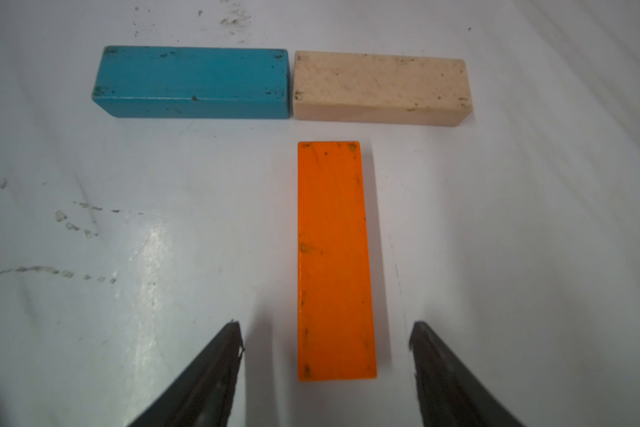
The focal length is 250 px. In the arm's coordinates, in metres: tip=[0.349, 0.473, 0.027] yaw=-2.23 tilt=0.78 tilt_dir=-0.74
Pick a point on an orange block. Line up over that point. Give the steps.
Orange block: pixel (335, 318)
Spot straight below the gripper: (325, 338)
Error right in the image ~ 0.003 m
Error up in the image ~ 0.007 m
Image right, in the arm's axes = (cos(yaw), sin(yaw)) = (cos(-2.23), sin(-2.23)) = (-0.612, -0.790)
Image up, in the arm's axes = (-sin(yaw), cos(yaw)) = (0.790, -0.612)
Move = error right * image right + error up * image up = 0.003 * (-0.612, -0.790) + 0.007 * (0.790, -0.612) = (0.004, -0.007) m
New position = tip + move = (0.349, 0.473) + (0.004, -0.007) = (0.353, 0.466) m
Distance to move = sqrt(0.004**2 + (-0.007)**2) = 0.008 m
Lined up to begin with (within 0.02 m)? 0.008 < 0.02, so yes
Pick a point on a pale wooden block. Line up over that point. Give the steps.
Pale wooden block: pixel (350, 87)
Spot straight below the gripper: (325, 338)
Error right in the image ~ 0.011 m
Error up in the image ~ 0.103 m
Image right, in the arm's axes = (cos(yaw), sin(yaw)) = (cos(-2.23), sin(-2.23)) = (-0.612, -0.790)
Image up, in the arm's axes = (-sin(yaw), cos(yaw)) = (0.790, -0.612)
Move = error right * image right + error up * image up = 0.011 * (-0.612, -0.790) + 0.103 * (0.790, -0.612) = (0.075, -0.072) m
New position = tip + move = (0.349, 0.473) + (0.075, -0.072) = (0.424, 0.401) m
Distance to move = sqrt(0.075**2 + (-0.072)**2) = 0.104 m
Lined up to begin with (within 0.02 m)? 0.104 >= 0.02, so no
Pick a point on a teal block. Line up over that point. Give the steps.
Teal block: pixel (152, 81)
Spot straight below the gripper: (325, 338)
Error right in the image ~ -0.083 m
Error up in the image ~ 0.103 m
Image right, in the arm's axes = (cos(yaw), sin(yaw)) = (cos(-2.23), sin(-2.23)) = (-0.612, -0.790)
Image up, in the arm's axes = (-sin(yaw), cos(yaw)) = (0.790, -0.612)
Move = error right * image right + error up * image up = -0.083 * (-0.612, -0.790) + 0.103 * (0.790, -0.612) = (0.132, 0.003) m
New position = tip + move = (0.349, 0.473) + (0.132, 0.003) = (0.481, 0.476) m
Distance to move = sqrt(0.132**2 + 0.003**2) = 0.132 m
Lined up to begin with (within 0.02 m)? 0.132 >= 0.02, so no
